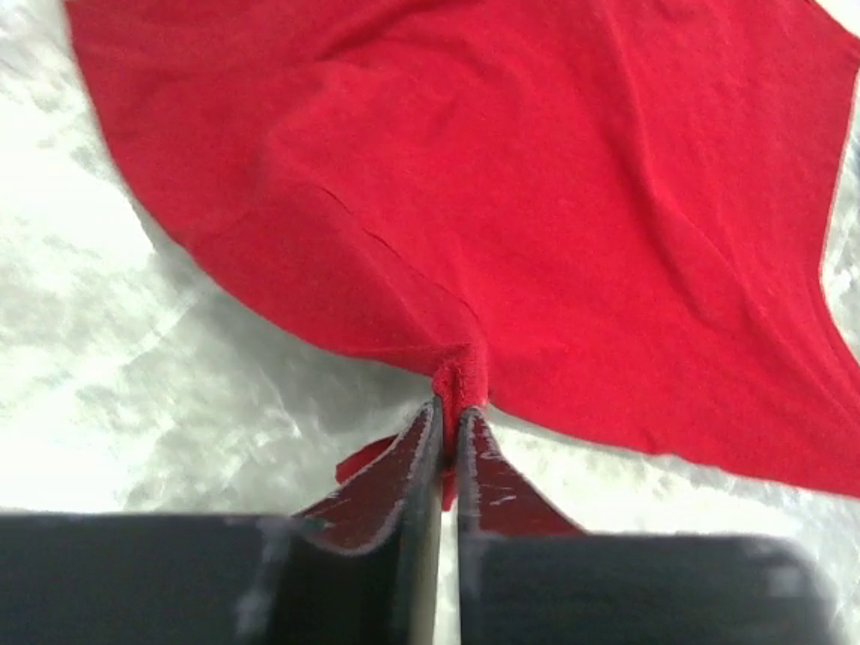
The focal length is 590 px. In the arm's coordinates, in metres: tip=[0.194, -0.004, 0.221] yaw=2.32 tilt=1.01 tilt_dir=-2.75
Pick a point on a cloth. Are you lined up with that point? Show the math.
Cloth: at (496, 209)
Spot straight below the gripper: (285, 387)
Gap right in the picture ~ 0.134 m
Gap up in the picture ~ 0.120 m
Picture right, in the arm's axes = (cos(yaw), sin(yaw)) = (cos(2.32), sin(2.32)) = (-0.681, 0.732)
Picture up, in the arm's axes = (-sin(yaw), cos(yaw)) = (-0.732, -0.681)
Move = gap right * picture right + gap up * picture up = 0.134 * (-0.681, 0.732) + 0.120 * (-0.732, -0.681) = (-0.179, 0.016) m
Goal = tip + move = (0.194, -0.004) + (-0.179, 0.016) = (0.015, 0.012) m
Distance to move = sqrt((-0.179)**2 + 0.016**2) = 0.180 m
Lined up (within 0.02 m)? 0.180 >= 0.02, so no
